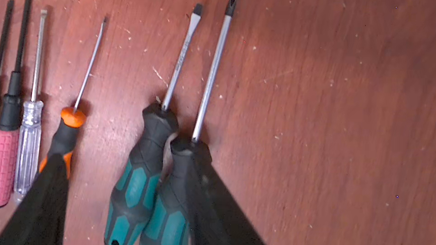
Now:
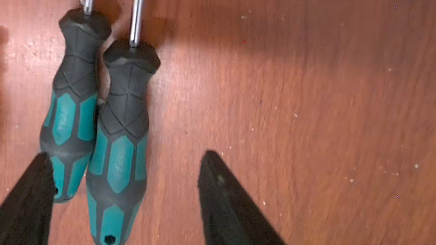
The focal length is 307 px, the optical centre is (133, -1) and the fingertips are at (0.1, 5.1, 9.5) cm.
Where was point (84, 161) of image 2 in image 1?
[143, 225]
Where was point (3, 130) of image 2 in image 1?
[74, 185]
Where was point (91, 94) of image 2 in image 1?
[157, 172]
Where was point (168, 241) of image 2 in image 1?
out of view
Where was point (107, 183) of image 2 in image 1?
out of view
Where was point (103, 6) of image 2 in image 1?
[174, 106]
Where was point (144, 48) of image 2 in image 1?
[202, 146]
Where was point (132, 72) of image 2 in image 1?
[192, 162]
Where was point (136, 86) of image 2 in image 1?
[193, 173]
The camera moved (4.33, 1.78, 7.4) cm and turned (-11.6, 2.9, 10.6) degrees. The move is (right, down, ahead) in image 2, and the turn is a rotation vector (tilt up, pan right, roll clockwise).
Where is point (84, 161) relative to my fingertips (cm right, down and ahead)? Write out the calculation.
Match in image 1: (143, 225)
Lens distortion: small
Corrected for the turn = (143, 225) rotated by (11.6, -2.9, -10.6) degrees = (159, 137)
Shift in x = 159 - 84 = 75 px
Pixels from centre = 159 - 133 = 26 px
Depth = (focal length × move right - pixels from centre × move ahead) / shift = (307 × 4.33 - 26 × 7.4) / 75 = (1329.31 - 192.4) / 75 = 1136.91 / 75 = 15.2 cm
Right of the camera ≈ -2.4 cm
Down from the camera ≈ 7.5 cm
Offset = (right, down, depth) - fingertips = (-2.4, 7.5, 15.2) - (0.1, 5.1, 9.5) = (-2.5, 2.4, 5.7) cm
Is that point where the fingertips would close? no
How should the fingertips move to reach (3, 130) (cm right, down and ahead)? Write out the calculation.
Match in image 1: (74, 185)
Lens distortion: small
Corrected for the turn = (74, 185) rotated by (11.6, -2.9, -10.6) degrees = (91, 118)
Shift in x = 91 - 3 = 88 px
Pixels from centre = 91 - 133 = -42 px
Depth = (focal length × move right - pixels from centre × move ahead) / shift = (307 × 4.33 - (-42) × 7.4) / 88 = (1329.31 - (-310.8)) / 88 = 1640.11 / 88 = 18.6 cm
Right of the camera ≈ -7.9 cm
Down from the camera ≈ 7.5 cm
Offset = (right, down, depth) - fingertips = (-7.9, 7.5, 18.6) - (0.1, 5.1, 9.5) = (-8.0, 2.4, 9.1) cm
Is that point where the fingertips would close? no
